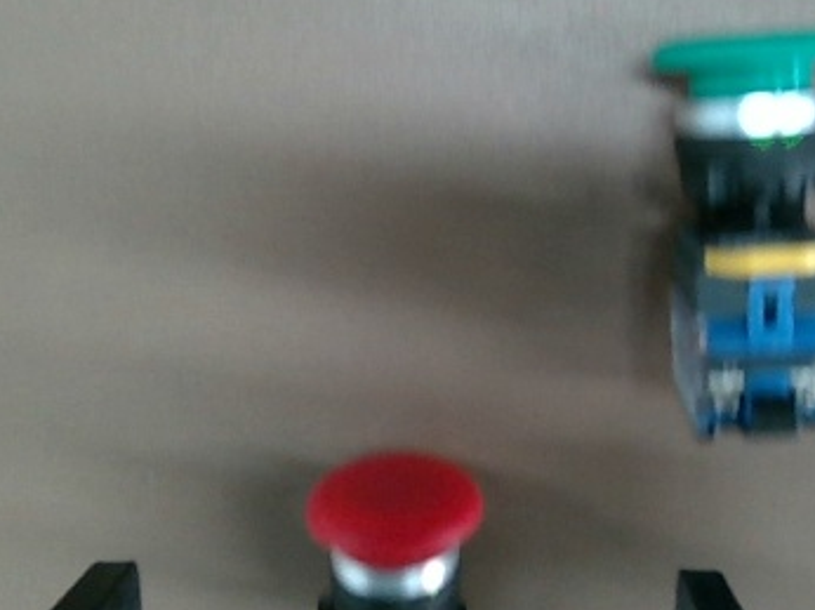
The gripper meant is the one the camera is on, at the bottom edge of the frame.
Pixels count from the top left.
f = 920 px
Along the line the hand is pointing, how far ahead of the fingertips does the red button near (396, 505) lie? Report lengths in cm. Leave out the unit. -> 3.4
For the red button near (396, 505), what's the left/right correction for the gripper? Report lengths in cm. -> 0.6 to the left
